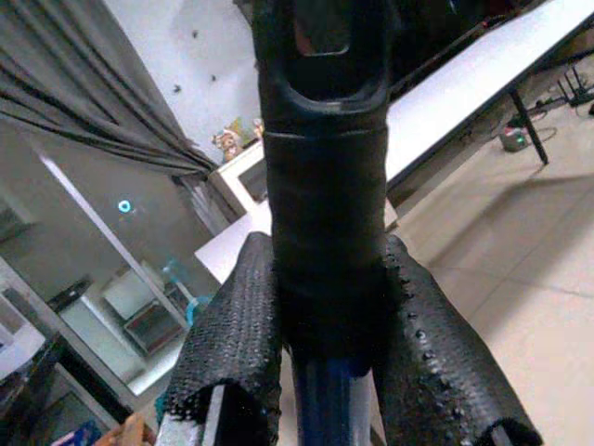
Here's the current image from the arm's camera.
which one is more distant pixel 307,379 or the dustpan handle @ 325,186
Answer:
pixel 307,379
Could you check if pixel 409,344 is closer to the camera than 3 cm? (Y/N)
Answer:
N
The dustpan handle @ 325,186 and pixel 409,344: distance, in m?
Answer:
0.029 m
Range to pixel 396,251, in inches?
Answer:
3.2 in
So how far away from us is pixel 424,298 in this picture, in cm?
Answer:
6.7 cm
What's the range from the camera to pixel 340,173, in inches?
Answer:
2.4 in
